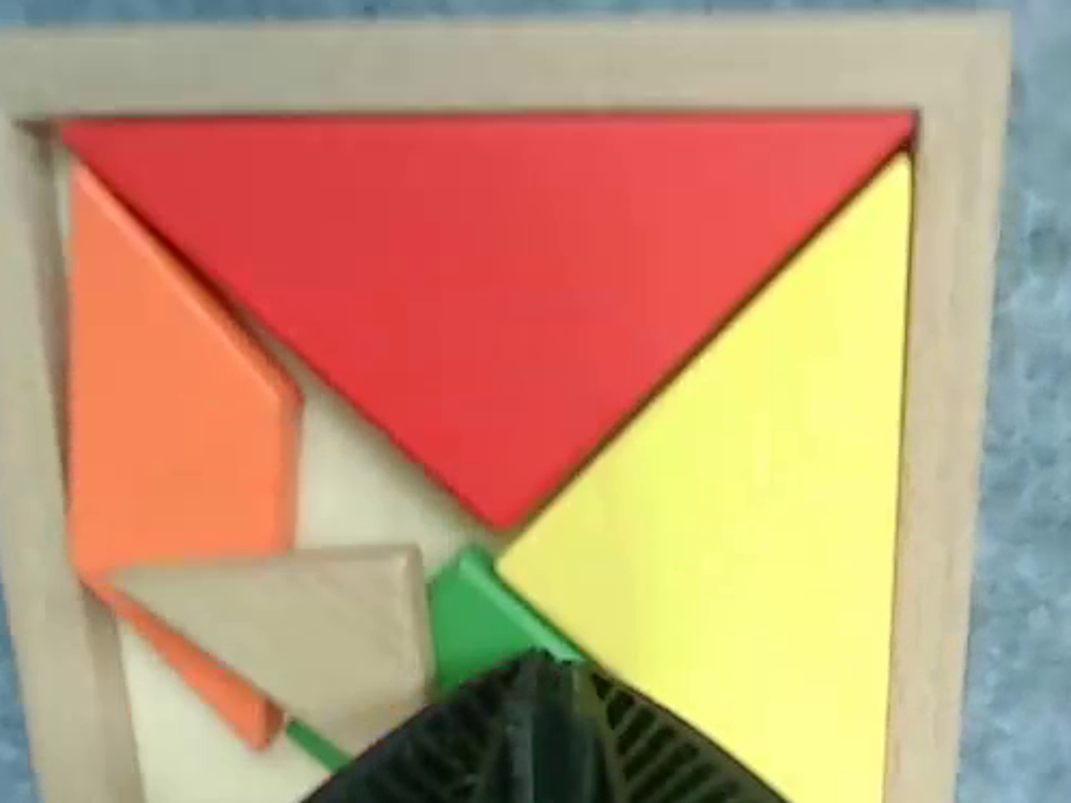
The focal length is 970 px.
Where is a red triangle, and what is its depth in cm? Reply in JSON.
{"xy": [494, 280], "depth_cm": 11.2}
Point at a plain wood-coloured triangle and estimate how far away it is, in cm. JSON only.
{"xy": [322, 627], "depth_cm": 12.2}
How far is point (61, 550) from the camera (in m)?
0.12
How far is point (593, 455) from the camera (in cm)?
11.9
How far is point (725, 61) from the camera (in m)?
0.11
